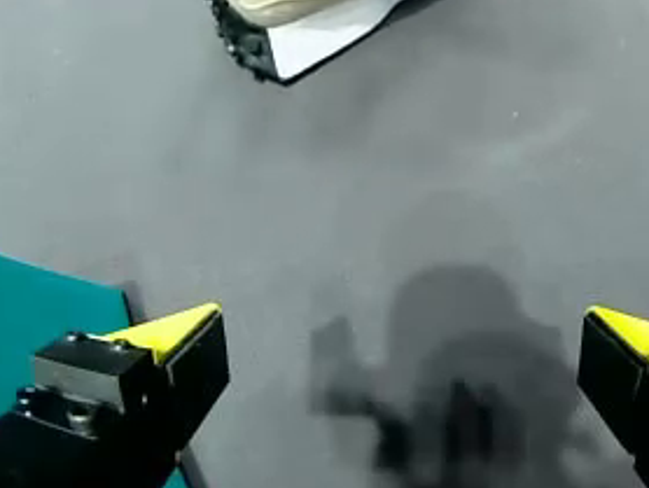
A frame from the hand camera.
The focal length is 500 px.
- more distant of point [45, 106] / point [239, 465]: point [45, 106]
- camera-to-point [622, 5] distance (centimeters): 26.2
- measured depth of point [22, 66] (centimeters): 33.4
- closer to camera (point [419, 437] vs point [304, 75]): point [419, 437]
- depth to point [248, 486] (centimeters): 24.9
